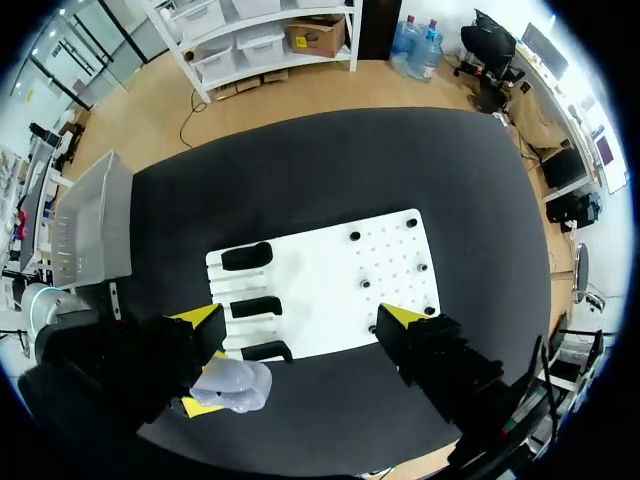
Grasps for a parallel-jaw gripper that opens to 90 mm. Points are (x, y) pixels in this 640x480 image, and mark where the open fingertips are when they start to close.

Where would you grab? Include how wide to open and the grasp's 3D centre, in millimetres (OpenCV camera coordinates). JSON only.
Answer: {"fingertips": [[256, 288], [263, 322]], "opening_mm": 42, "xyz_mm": [-58, 88, 242]}

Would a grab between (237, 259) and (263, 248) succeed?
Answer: No

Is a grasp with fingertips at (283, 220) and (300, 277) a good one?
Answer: No

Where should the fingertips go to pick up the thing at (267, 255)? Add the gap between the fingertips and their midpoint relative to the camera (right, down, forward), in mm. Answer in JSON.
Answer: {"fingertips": [[248, 239], [254, 278]], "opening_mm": 49, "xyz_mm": [-70, 32, 255]}

